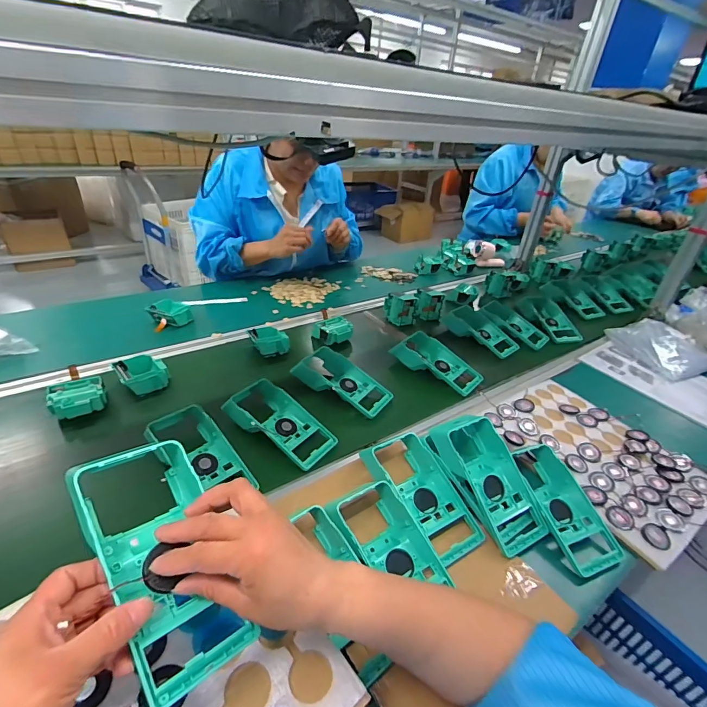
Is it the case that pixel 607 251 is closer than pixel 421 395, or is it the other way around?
pixel 421 395

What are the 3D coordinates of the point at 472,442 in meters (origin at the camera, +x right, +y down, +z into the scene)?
(0.185, 0.139, 0.611)

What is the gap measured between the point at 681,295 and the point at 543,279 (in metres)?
0.41

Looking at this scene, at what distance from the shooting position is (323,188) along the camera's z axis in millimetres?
1217

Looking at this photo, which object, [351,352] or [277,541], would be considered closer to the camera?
[277,541]

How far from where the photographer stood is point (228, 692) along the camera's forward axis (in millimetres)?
298

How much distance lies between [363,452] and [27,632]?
41.6 centimetres

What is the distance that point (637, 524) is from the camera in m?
0.55

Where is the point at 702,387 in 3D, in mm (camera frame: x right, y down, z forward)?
(846, 85, 960)

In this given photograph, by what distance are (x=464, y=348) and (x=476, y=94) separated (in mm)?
1337

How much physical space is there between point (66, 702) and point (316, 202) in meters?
1.19

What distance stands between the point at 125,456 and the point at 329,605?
0.19m

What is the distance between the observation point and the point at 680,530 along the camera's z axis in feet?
1.81

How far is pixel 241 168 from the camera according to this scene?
1124mm

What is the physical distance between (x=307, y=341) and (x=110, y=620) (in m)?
0.71

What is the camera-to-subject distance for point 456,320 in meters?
1.01

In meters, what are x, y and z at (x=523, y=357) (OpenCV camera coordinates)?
(0.442, 0.012, 1.033)

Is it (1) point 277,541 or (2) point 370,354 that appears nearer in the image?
(1) point 277,541

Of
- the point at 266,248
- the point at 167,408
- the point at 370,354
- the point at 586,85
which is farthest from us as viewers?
the point at 586,85

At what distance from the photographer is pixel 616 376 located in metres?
0.93

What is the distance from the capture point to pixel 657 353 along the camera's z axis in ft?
3.20

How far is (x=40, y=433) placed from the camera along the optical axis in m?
0.76

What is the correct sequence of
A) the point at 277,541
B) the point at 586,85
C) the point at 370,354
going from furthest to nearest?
1. the point at 586,85
2. the point at 370,354
3. the point at 277,541
